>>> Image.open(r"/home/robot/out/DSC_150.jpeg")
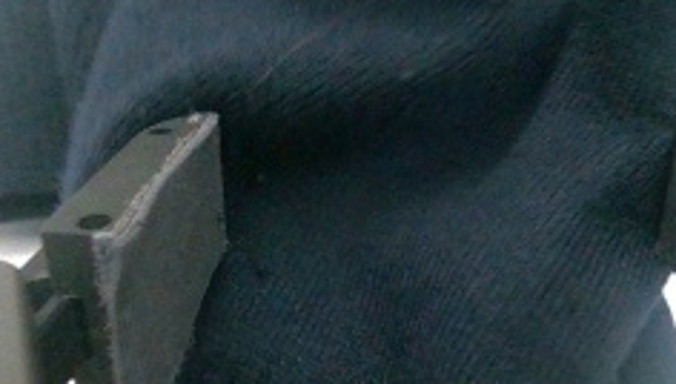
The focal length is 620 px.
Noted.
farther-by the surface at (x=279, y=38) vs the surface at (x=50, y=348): 1.3 inches.
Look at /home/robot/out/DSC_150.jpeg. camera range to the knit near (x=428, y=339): 3.9 inches.
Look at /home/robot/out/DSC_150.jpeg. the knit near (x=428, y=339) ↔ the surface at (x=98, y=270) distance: 2.0 inches.
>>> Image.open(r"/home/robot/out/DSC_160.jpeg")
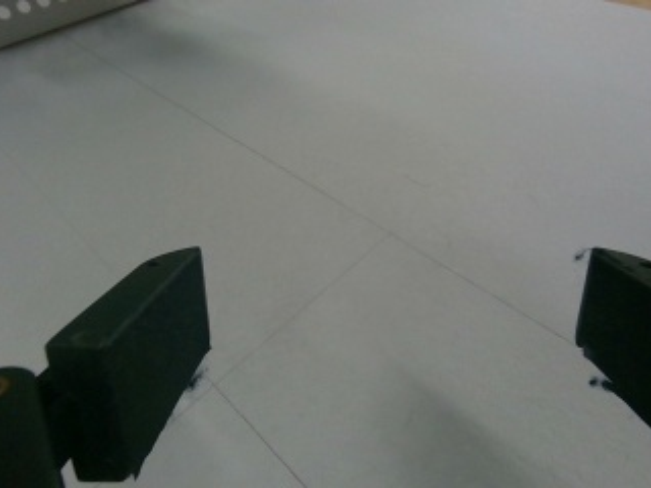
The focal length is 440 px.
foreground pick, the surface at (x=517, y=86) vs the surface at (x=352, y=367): The surface at (x=352, y=367).
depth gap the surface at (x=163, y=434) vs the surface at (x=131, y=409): 2.9 inches.
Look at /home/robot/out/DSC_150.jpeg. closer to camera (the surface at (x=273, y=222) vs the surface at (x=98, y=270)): The surface at (x=98, y=270).
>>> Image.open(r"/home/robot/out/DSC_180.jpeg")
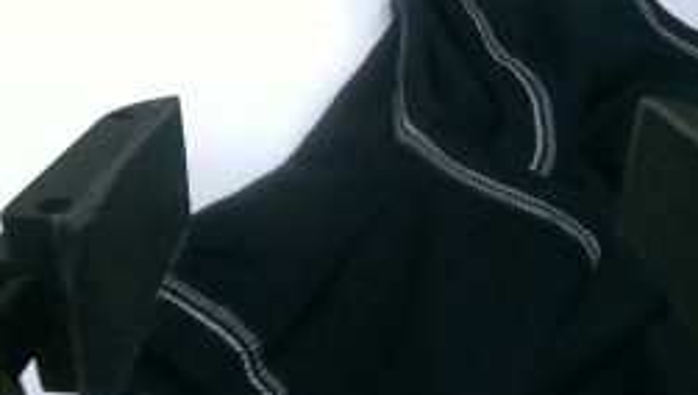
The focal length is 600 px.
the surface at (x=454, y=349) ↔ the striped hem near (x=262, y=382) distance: 2.9 inches.
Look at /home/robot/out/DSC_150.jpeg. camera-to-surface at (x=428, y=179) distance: 4.3 inches.
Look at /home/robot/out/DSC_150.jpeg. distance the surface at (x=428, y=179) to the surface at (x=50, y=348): 2.5 inches.
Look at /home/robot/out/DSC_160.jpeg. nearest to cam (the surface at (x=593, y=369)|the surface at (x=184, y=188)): The surface at (x=593, y=369).
